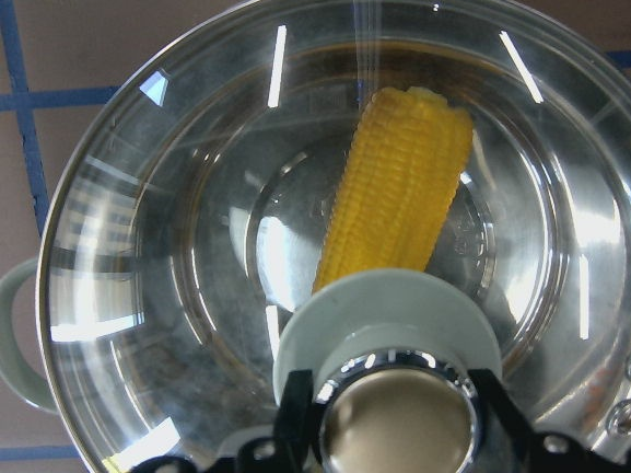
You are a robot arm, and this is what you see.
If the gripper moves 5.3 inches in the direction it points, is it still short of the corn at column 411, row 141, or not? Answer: No.
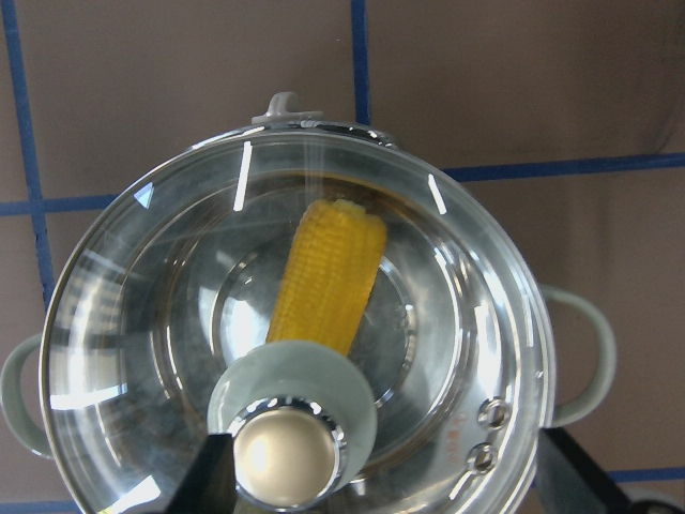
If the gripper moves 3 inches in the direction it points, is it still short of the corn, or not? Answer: Yes.
